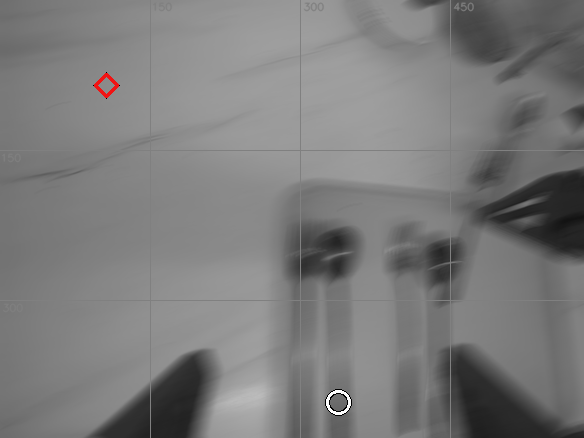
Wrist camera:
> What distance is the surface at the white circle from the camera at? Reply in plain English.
The camera depth at the surface at the white circle is 24.8 cm.
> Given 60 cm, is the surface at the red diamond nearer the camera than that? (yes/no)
yes
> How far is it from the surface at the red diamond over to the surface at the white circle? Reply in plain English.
The distance separating the surface at the red diamond and the surface at the white circle is roughly 38.8 cm.
